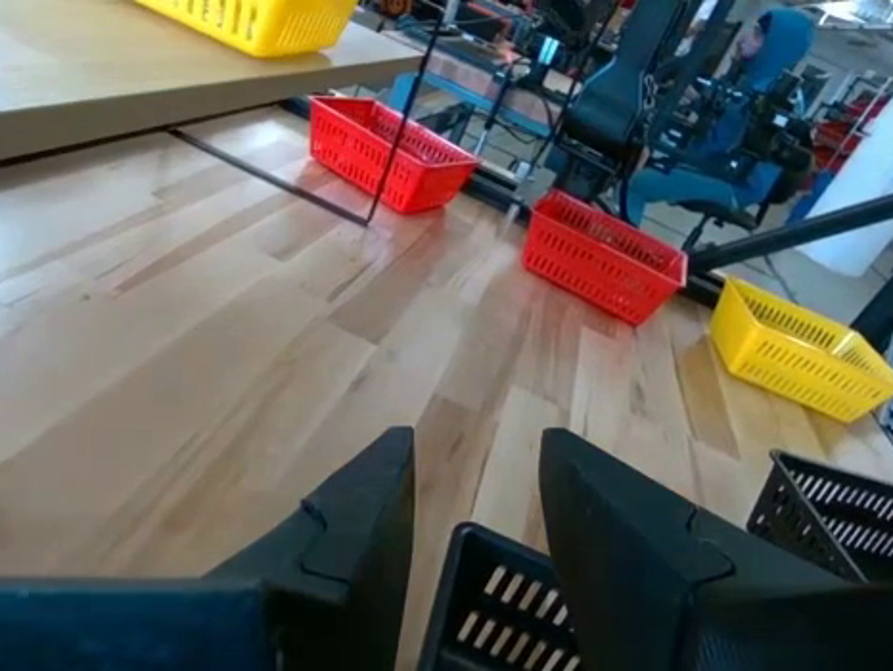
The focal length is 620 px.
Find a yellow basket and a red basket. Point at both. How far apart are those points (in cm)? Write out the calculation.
Yellow basket: at (786, 347), depth ≈ 54.1 cm
Red basket: at (587, 252), depth ≈ 55.9 cm
Offset across the image ≈ 19.2 cm
Depth offset = 55.9 - 54.1 = 1.8 cm
Distance = sqrt(offset across the image^2 + depth offset^2) = sqrt(19.2^2 + 1.8^2) = 19.3 cm
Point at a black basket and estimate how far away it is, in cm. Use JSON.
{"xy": [880, 533], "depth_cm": 39.0}
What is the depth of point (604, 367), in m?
0.487
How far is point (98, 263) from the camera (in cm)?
35.8
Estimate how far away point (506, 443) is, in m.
0.361
